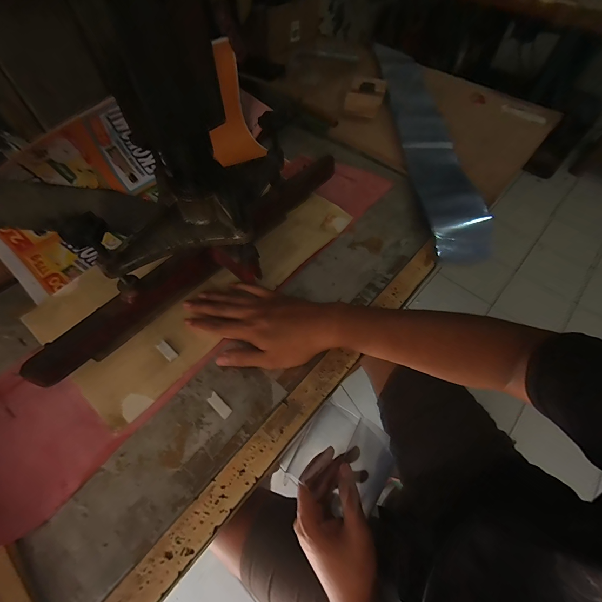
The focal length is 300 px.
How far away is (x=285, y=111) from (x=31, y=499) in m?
0.721

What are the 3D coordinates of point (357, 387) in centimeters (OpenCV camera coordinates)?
(19.2, 29.5, 102.8)

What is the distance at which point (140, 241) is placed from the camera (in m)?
0.309

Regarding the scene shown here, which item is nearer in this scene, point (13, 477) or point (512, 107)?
point (13, 477)

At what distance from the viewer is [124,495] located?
298mm

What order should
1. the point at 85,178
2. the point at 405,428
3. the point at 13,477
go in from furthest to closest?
the point at 405,428, the point at 85,178, the point at 13,477

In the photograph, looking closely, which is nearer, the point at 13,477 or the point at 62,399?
the point at 13,477

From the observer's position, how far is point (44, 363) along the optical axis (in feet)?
1.022

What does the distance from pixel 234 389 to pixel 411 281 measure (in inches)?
11.58

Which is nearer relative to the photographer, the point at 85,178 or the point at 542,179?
the point at 85,178

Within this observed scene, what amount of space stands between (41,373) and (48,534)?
149 millimetres

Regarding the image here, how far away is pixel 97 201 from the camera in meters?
0.336

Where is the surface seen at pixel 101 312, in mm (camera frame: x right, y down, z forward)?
(-222, 12, 337)

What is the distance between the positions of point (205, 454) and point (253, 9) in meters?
1.030

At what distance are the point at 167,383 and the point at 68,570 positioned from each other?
0.175 m

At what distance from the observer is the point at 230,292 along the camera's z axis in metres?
0.410

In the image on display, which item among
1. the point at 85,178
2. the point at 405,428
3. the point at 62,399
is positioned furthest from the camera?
the point at 405,428

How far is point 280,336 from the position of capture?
343 millimetres

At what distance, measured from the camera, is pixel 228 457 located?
0.321 metres

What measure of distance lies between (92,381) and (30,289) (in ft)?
0.639

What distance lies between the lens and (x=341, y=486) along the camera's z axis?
1.108ft

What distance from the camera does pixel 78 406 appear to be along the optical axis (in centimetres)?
34.3

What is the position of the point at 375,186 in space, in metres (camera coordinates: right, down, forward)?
(0.137, -0.212, 0.557)
